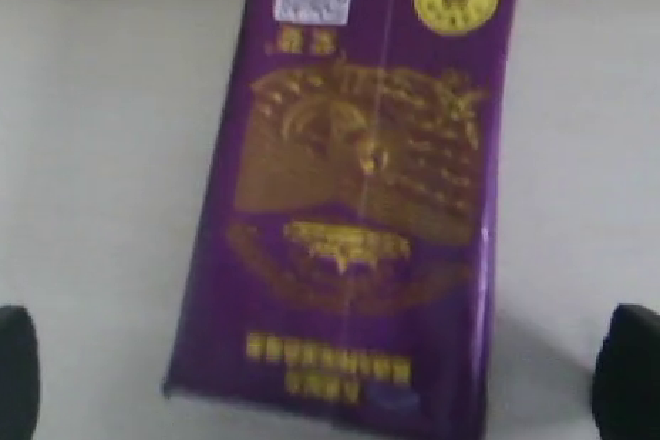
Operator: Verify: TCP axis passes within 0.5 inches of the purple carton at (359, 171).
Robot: No
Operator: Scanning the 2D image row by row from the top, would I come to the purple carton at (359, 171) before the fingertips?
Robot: Yes
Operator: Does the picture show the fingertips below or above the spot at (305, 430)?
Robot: Above
